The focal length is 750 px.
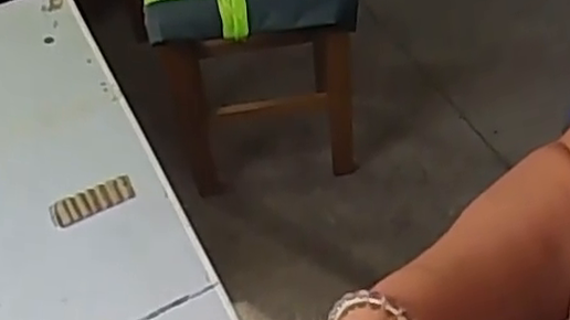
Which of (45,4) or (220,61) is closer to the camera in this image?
(45,4)

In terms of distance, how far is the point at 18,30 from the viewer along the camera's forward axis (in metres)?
0.687

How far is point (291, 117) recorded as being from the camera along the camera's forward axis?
1.440 m

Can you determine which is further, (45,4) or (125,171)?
(45,4)

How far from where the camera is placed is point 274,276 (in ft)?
4.539

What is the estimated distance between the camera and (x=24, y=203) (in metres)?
0.576

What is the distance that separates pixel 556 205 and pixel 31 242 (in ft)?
1.155

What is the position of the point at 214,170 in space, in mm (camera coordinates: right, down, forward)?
(-135, 20, 1518)

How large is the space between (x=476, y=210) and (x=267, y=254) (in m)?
1.019

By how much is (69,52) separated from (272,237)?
2.619 feet

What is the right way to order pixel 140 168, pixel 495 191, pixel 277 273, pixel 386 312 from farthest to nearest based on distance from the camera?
pixel 277 273 > pixel 140 168 > pixel 495 191 > pixel 386 312

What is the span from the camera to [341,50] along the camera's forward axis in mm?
1536

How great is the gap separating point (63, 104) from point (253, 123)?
85.7 centimetres

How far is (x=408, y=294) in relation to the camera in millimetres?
345

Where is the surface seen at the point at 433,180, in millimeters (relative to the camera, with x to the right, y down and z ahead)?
(300, 41, 1491)

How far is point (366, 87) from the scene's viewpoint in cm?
163.2

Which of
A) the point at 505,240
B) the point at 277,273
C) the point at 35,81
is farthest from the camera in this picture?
the point at 277,273

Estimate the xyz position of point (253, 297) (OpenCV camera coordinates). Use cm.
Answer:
(-5.3, 24.5, 136.2)

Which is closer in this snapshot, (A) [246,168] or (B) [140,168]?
(B) [140,168]

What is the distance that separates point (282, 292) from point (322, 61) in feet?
1.566

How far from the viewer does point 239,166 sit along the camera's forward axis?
152.6 centimetres

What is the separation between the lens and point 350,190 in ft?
4.802

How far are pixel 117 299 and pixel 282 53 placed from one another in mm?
1054
